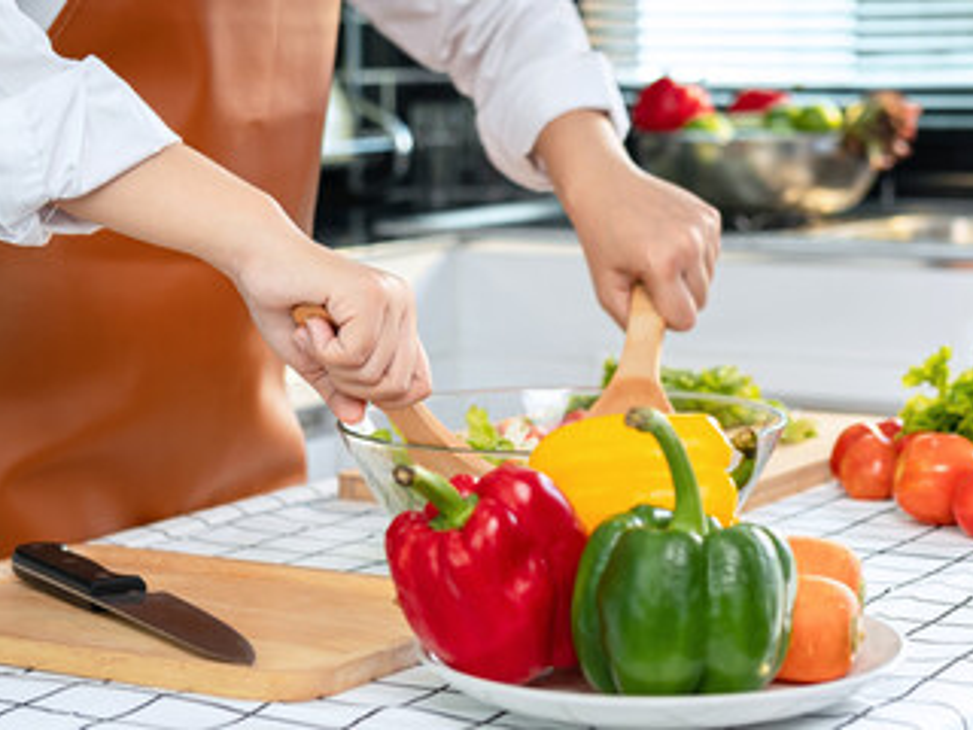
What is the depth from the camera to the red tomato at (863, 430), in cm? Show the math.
Edge pixels: (828, 463), (900, 423)
True span across the view: about 6.4 cm
Apparent span = sqrt((900 - 828)^2 + (463 - 423)^2) = 82 px
Focal length: about 2130 px
Distance = focal length * true span / apparent span = 2130 * 6.4 / 82 = 166.2 cm
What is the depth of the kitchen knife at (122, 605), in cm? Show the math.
Edge pixels: (13, 550), (255, 654)
True span across the view: about 15.0 cm
Apparent span = sqrt((255 - 13)^2 + (654 - 550)^2) = 263 px
Distance = focal length * true span / apparent span = 2130 * 15.0 / 263 = 121.5 cm
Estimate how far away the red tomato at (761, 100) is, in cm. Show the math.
Edge pixels: (733, 100), (787, 99)
True span across the view: about 8.4 cm
Apparent span = sqrt((787 - 733)^2 + (100 - 99)^2) = 54 px
Distance = focal length * true span / apparent span = 2130 * 8.4 / 54 = 331.3 cm
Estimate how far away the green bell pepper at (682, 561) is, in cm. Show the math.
Edge pixels: (656, 410), (656, 696)
True span across the view: about 13.0 cm
Apparent span = 696 - 410 = 286 px
Distance = focal length * true span / apparent span = 2130 * 13.0 / 286 = 96.8 cm
